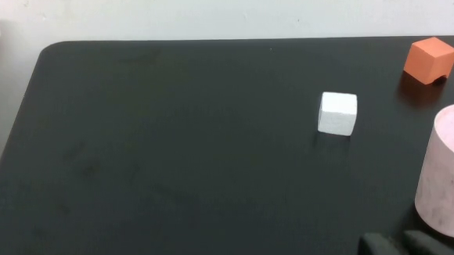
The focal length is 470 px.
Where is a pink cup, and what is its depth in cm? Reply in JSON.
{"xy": [441, 172], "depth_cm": 37.1}
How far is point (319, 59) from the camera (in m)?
0.612
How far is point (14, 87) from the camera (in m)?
0.678
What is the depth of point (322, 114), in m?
0.484
